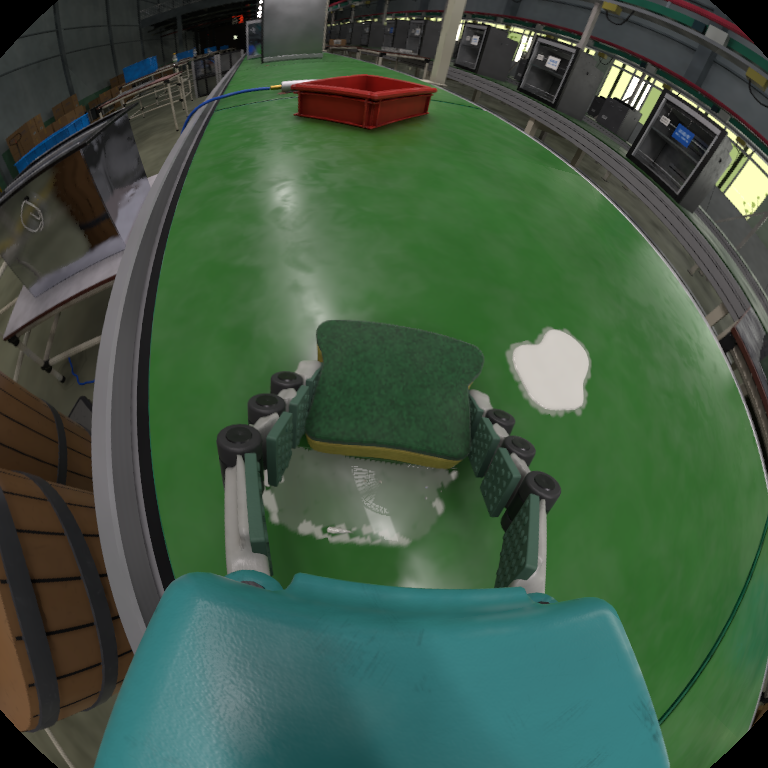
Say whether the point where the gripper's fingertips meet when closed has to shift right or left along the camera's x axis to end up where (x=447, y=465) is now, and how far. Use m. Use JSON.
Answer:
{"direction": "right", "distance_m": 0.028}

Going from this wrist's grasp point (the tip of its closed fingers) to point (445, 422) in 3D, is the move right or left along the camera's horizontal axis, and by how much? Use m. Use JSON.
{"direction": "right", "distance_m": 0.024}

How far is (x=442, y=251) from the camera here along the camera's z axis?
9.50 inches

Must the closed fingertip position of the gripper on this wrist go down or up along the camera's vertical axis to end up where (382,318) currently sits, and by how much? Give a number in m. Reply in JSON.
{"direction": "up", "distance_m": 0.056}

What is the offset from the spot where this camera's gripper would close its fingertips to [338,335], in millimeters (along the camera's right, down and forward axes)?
(-28, -36, 3)

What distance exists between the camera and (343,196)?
0.26 m

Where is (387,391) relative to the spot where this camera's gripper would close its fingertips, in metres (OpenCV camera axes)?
(-0.003, -0.008, -0.007)

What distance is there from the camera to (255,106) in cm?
43.0

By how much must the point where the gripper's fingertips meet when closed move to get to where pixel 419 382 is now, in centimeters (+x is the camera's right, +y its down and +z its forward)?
(1.3, -1.2, -0.2)

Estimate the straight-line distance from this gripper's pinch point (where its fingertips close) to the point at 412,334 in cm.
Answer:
4.1

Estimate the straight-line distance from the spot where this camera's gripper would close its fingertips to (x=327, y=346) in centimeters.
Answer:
4.5

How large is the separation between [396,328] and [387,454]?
0.07 m

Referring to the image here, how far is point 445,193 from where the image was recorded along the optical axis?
0.29 meters

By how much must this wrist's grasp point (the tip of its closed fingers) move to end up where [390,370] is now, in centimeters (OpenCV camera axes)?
(-0.1, -1.8, -0.2)

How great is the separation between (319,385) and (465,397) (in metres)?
0.07

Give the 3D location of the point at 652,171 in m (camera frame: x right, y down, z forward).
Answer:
(1.698, -1.344, 1.026)

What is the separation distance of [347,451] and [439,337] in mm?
77

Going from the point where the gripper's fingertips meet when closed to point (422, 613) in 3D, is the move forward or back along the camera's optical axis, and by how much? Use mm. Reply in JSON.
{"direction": "back", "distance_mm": 112}

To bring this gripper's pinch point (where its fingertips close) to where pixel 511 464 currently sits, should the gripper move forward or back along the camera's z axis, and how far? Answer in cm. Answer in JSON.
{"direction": "back", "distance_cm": 4.8}

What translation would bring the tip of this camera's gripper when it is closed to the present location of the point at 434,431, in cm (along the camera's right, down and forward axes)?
(1.9, 1.0, -1.2)
